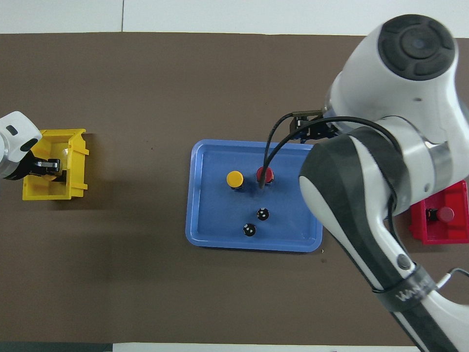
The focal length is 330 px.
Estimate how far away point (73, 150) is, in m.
0.80
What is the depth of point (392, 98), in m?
0.31
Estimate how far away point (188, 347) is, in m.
0.81
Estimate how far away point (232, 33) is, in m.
0.89
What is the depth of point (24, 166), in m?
0.64
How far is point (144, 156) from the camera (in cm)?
86.1
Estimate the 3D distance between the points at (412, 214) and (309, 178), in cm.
61.6
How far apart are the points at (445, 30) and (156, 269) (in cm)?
98.6
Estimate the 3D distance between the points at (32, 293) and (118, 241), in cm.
23.5
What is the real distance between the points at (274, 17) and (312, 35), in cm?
11.6
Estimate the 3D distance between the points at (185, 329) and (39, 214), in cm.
46.6
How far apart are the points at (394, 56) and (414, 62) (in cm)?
1.8
